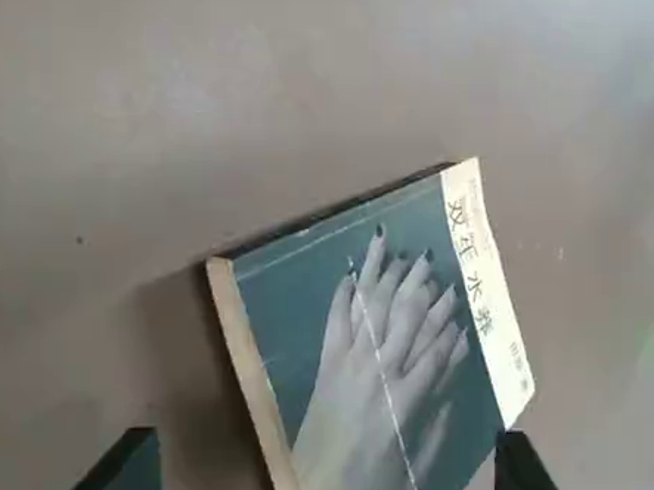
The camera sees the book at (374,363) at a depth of 255 mm.
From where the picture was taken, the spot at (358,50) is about 302 mm away.
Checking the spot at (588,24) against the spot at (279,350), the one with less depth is the spot at (279,350).
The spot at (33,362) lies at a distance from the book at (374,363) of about 135 mm.
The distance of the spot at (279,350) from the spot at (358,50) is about 171 mm.
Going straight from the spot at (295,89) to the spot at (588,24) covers 411 mm.
